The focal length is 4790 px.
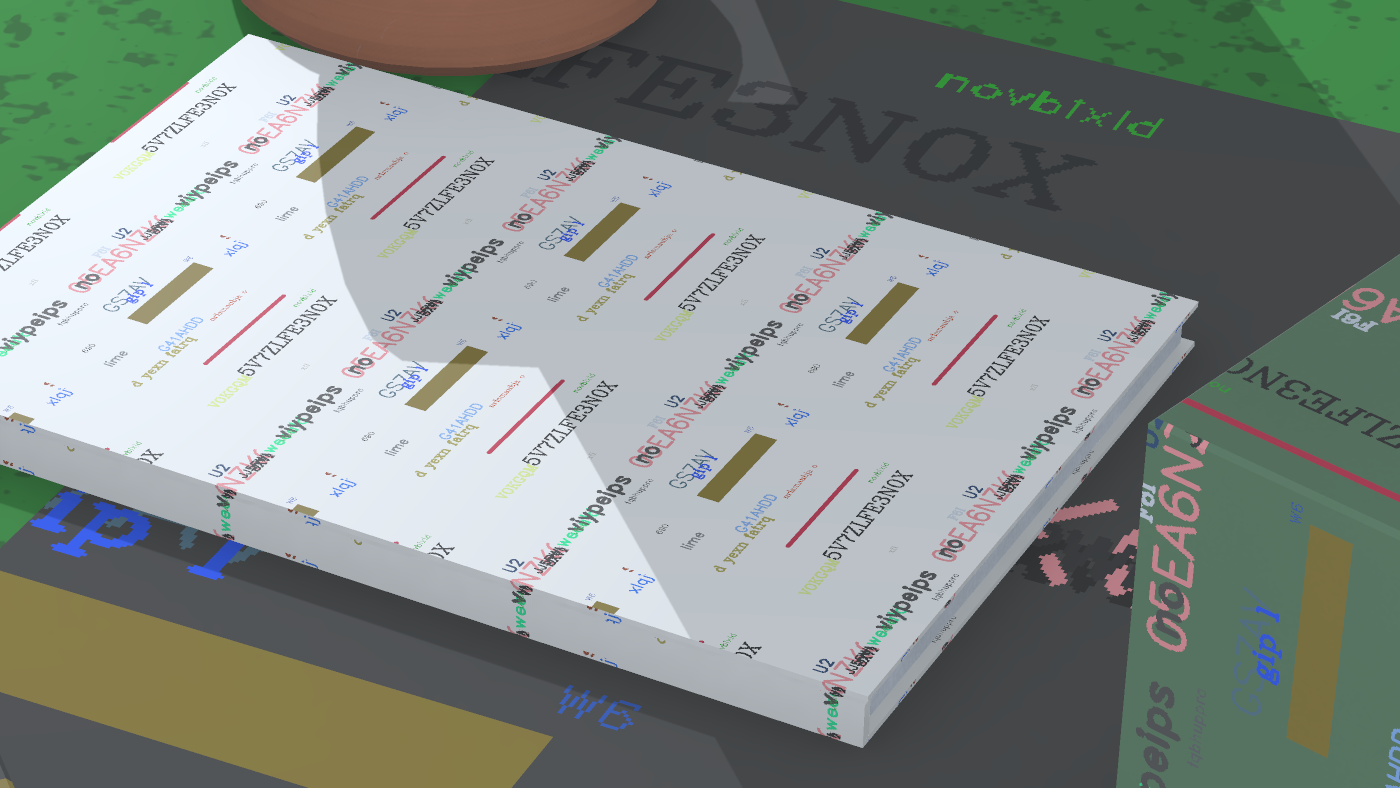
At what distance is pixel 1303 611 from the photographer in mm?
627

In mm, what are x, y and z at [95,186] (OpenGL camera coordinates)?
(-106, 36, -840)

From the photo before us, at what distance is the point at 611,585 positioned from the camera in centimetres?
74.1

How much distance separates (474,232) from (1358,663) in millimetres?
249

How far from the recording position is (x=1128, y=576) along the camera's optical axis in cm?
76.3

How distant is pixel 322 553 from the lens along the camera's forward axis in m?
0.757

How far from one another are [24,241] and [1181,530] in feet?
0.866

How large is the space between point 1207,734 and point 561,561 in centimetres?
13.5

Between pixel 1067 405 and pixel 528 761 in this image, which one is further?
pixel 1067 405

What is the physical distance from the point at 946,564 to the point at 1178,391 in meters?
0.078

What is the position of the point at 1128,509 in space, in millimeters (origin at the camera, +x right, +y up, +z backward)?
(70, -19, -778)

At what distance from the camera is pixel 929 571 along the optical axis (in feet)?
2.449

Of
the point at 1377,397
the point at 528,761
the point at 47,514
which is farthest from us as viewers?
the point at 47,514

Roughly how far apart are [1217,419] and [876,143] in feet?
0.830

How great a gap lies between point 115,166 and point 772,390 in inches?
5.28

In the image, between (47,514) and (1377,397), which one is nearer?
(1377,397)

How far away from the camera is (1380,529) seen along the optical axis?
0.612m

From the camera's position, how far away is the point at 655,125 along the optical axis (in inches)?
34.66

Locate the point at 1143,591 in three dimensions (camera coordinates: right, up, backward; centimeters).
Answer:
(6.0, -2.7, -64.5)

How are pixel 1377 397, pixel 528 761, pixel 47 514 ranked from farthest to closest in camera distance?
1. pixel 47 514
2. pixel 528 761
3. pixel 1377 397

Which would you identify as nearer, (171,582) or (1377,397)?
(1377,397)

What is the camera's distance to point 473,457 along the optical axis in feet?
2.528

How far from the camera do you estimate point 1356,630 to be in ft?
2.039
